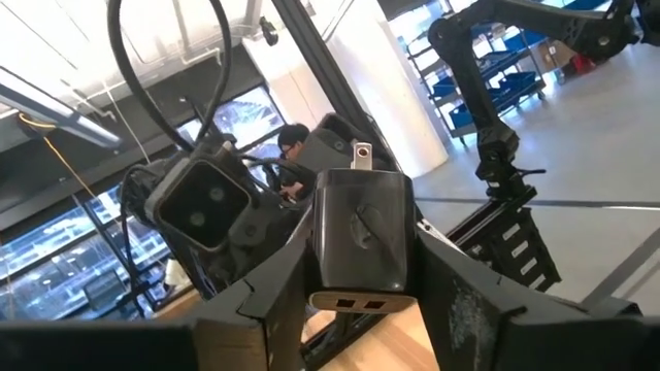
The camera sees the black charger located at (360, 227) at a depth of nine centimetres.
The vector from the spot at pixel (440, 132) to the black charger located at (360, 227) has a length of four hundred seventy-eight centimetres.
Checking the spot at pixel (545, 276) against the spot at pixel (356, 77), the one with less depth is the spot at pixel (545, 276).
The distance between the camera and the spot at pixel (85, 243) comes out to three hundred ninety-two centimetres.
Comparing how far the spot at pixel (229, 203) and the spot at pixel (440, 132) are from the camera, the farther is the spot at pixel (440, 132).
